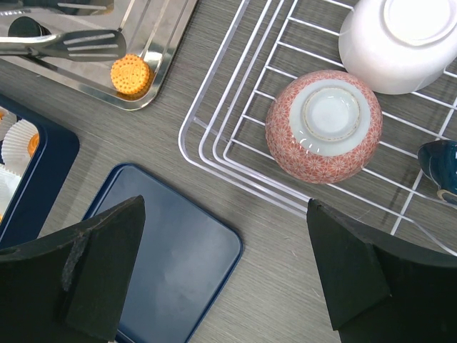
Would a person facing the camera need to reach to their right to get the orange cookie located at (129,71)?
yes
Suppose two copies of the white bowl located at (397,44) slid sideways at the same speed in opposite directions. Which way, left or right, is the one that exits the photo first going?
right
